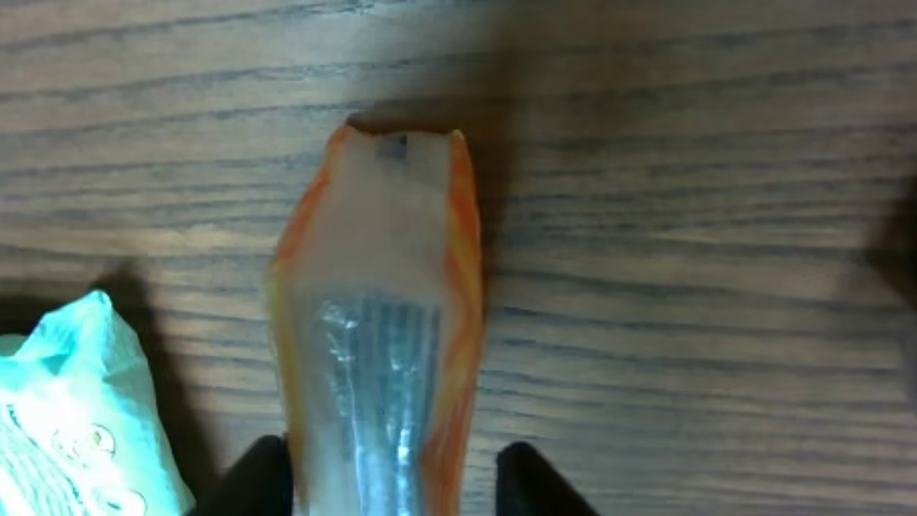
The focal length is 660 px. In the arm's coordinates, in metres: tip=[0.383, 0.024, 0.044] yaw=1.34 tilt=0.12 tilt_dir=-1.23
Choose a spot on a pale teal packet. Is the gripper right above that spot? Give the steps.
Pale teal packet: pixel (5, 423)
Spot straight below the gripper: (427, 284)
Offset right in the image: about -0.087 m
Offset up in the image: about -0.026 m
Image right, in the arm's axes = (cos(yaw), sin(yaw)) = (cos(1.34), sin(1.34)) = (0.229, 0.973)
Image up, in the arm's axes = (-sin(yaw), cos(yaw)) = (-0.973, 0.229)
Move = offset right * image right + offset up * image up = -0.087 * (0.229, 0.973) + (-0.026) * (-0.973, 0.229) = (0.005, -0.091) m
Target = tip + move = (0.383, 0.024) + (0.005, -0.091) = (0.388, -0.067) m
Distance to move = sqrt(0.005^2 + (-0.091)^2) = 0.091 m
Lined up (within 0.02 m)? 0.091 >= 0.02, so no
